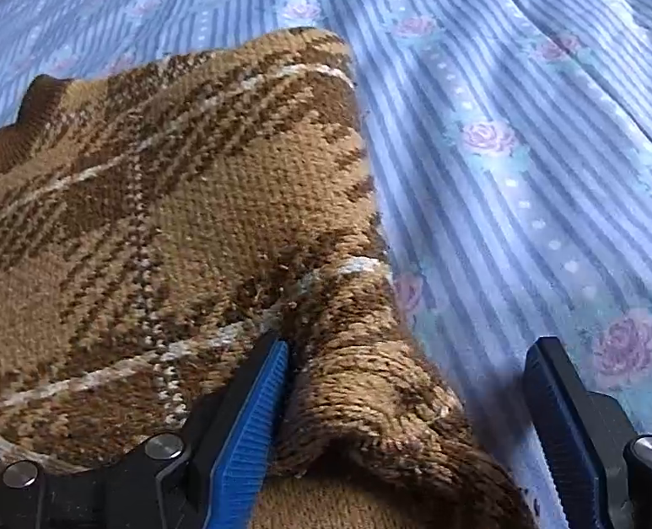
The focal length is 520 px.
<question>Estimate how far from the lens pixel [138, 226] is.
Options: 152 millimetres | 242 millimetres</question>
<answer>152 millimetres</answer>
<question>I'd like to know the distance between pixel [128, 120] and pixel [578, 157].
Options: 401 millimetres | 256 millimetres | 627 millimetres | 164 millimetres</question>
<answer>164 millimetres</answer>
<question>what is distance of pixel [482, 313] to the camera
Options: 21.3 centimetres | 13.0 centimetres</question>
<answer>13.0 centimetres</answer>
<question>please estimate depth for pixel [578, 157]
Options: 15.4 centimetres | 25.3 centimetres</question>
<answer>15.4 centimetres</answer>
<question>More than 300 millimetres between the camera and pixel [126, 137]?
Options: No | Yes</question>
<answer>No</answer>
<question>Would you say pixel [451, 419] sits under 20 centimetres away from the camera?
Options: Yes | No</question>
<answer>Yes</answer>
